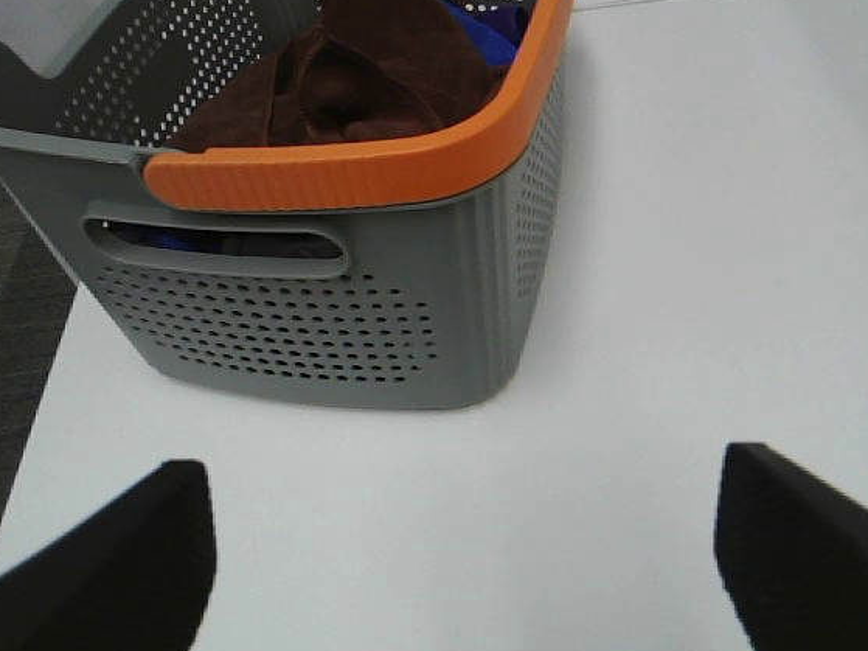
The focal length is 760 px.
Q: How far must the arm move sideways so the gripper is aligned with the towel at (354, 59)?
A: 0.056 m to the left.
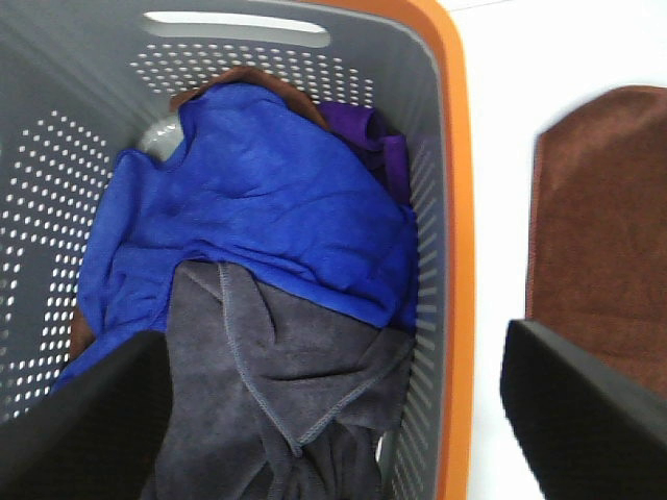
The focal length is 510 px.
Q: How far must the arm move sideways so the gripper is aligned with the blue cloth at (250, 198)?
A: 0.057 m to the left.
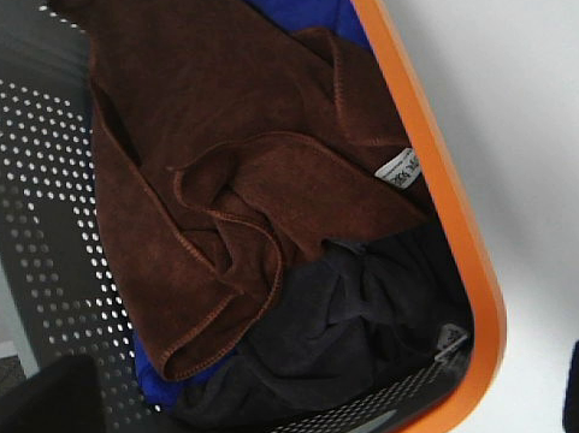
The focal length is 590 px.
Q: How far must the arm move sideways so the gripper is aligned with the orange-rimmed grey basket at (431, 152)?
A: 0.042 m to the right.
